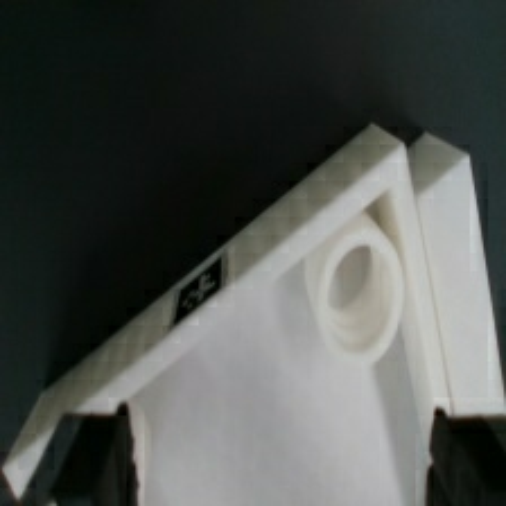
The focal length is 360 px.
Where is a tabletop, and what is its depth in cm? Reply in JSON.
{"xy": [159, 143], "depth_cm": 14.9}
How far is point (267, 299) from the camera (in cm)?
16.3
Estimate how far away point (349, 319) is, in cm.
15.5
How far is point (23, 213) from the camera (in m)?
0.150
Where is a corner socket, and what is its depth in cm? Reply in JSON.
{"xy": [358, 294], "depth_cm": 16.1}
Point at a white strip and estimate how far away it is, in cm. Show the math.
Location: (452, 227)
Edge pixels: (430, 279), (486, 269)
Apparent size = √((486 - 430)² + (279 - 269)²) = 57 px
True size ≈ 2.2 cm
Distance = focal length × true size / apparent size = 360 × 2.2 / 57 = 13.9 cm
